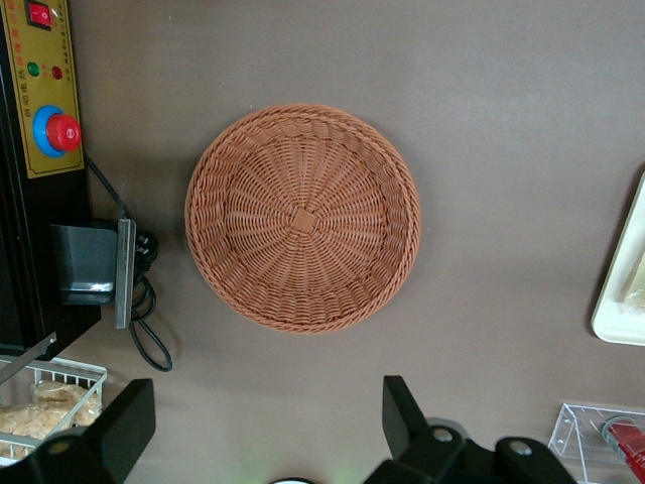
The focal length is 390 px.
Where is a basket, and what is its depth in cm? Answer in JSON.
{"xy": [303, 214], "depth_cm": 52.0}
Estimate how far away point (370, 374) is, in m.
0.613
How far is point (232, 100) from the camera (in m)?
0.494
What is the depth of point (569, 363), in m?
0.584
